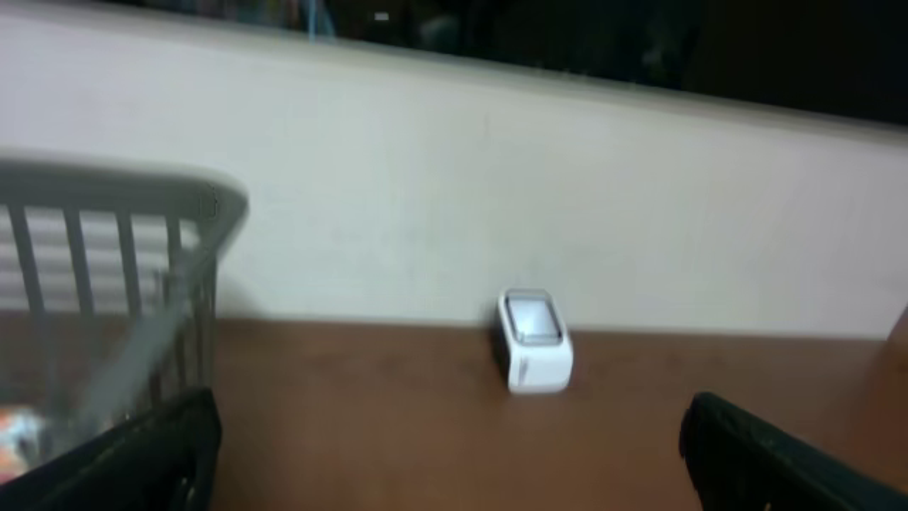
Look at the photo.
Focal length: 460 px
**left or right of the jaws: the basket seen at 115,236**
left

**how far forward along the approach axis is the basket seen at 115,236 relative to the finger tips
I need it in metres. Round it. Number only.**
0.26

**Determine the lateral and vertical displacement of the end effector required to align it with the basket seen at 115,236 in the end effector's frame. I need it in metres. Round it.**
left 0.27 and down 0.07

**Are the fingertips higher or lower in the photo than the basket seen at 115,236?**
lower

